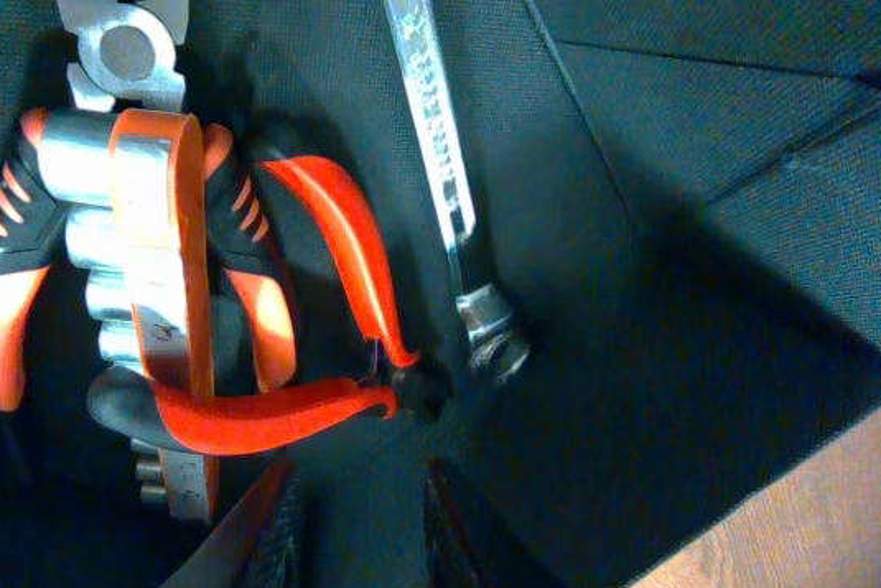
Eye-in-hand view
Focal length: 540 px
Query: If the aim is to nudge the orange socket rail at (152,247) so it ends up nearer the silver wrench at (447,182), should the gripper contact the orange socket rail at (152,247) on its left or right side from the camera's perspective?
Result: Left.
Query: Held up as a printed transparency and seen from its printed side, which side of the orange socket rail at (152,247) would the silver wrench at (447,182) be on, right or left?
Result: Right.
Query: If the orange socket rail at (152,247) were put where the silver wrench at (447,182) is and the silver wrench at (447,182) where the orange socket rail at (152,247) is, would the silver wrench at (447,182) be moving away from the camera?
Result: No.
